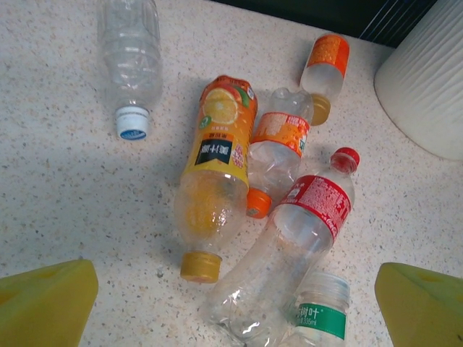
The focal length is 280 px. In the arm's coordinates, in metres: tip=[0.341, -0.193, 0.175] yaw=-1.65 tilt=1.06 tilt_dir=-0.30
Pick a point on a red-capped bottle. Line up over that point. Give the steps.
Red-capped bottle: pixel (311, 217)
Spot straight below the gripper: (164, 314)
Offset right in the picture: about 0.108 m
Offset up in the picture: about 0.074 m
Picture right, in the arm's axes = (cos(yaw), sin(yaw)) = (cos(-1.65), sin(-1.65)) = (-0.079, -0.997)
Picture up, in the arm's axes = (-sin(yaw), cos(yaw)) = (0.997, -0.079)
Move = offset right * picture right + offset up * picture up = 0.108 * (-0.079, -0.997) + 0.074 * (0.997, -0.079) = (0.065, -0.114) m
Target = tip + move = (0.341, -0.193) + (0.065, -0.114) = (0.406, -0.307) m
Length of the move = sqrt(0.065^2 + (-0.114)^2) = 0.131 m
Lined up to begin with (within 0.02 m)? 0.131 >= 0.02, so no
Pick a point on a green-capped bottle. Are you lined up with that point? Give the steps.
Green-capped bottle: pixel (318, 307)
Spot straight below the gripper: (164, 314)
Offset right in the picture: about 0.115 m
Offset up in the picture: about 0.005 m
Picture right, in the arm's axes = (cos(yaw), sin(yaw)) = (cos(-1.65), sin(-1.65)) = (-0.079, -0.997)
Picture up, in the arm's axes = (-sin(yaw), cos(yaw)) = (0.997, -0.079)
Move = offset right * picture right + offset up * picture up = 0.115 * (-0.079, -0.997) + 0.005 * (0.997, -0.079) = (-0.004, -0.115) m
Target = tip + move = (0.341, -0.193) + (-0.004, -0.115) = (0.337, -0.308) m
Length of the move = sqrt((-0.004)^2 + (-0.115)^2) = 0.115 m
Lined up (within 0.02 m)? 0.115 >= 0.02, so no
